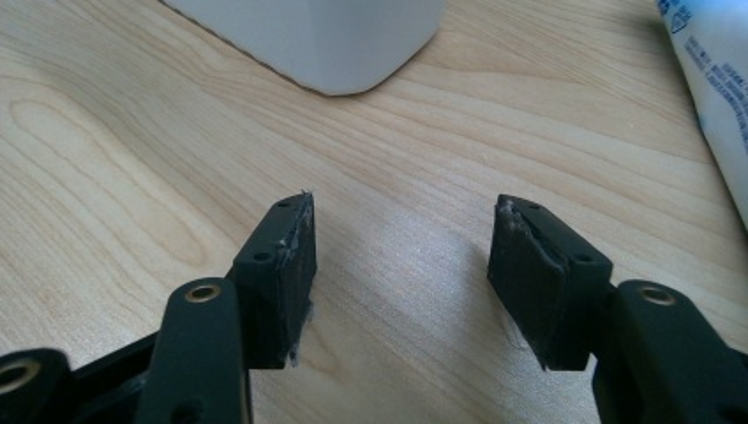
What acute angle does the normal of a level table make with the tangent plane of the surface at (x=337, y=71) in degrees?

3

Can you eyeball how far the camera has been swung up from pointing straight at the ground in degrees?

30

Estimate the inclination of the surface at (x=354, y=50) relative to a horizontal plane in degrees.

88

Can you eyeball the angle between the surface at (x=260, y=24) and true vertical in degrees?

1

